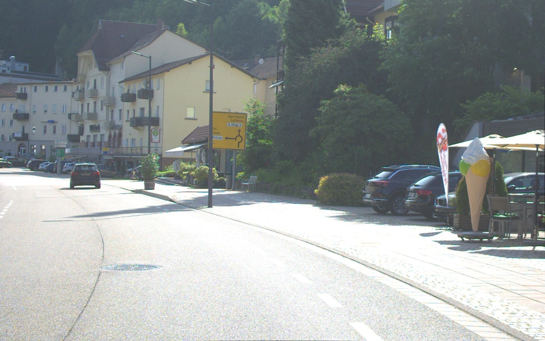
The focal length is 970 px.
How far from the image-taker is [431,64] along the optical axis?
40847mm

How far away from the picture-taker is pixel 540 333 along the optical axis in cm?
864

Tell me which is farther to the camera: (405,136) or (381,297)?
(405,136)

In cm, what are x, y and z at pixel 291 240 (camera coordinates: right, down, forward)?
(40, 141, 1885)

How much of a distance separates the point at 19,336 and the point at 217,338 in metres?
1.71

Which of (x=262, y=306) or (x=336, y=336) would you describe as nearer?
(x=336, y=336)

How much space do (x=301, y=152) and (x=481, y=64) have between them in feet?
35.6

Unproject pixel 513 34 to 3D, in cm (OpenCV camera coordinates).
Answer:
(992, -535, 3971)

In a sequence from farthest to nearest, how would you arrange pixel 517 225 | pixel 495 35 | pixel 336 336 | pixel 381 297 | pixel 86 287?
1. pixel 495 35
2. pixel 517 225
3. pixel 86 287
4. pixel 381 297
5. pixel 336 336

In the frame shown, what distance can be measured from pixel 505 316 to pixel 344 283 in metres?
2.93

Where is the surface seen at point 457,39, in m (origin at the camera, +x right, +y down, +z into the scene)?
(7.64, -5.19, 39.83)

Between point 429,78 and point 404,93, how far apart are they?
67.1 inches

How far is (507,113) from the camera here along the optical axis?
3435 centimetres

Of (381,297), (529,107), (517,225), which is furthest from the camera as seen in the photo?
(529,107)

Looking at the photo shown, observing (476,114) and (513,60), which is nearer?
(476,114)

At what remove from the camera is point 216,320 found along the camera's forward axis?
30.5 feet

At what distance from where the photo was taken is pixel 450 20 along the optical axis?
41.4 metres

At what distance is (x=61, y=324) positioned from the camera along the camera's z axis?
9.02m

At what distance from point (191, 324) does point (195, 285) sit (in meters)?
2.92

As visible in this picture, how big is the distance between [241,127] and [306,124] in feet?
26.5

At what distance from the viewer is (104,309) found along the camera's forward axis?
9.96m

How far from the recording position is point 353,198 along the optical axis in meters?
35.0

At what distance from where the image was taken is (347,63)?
44838mm
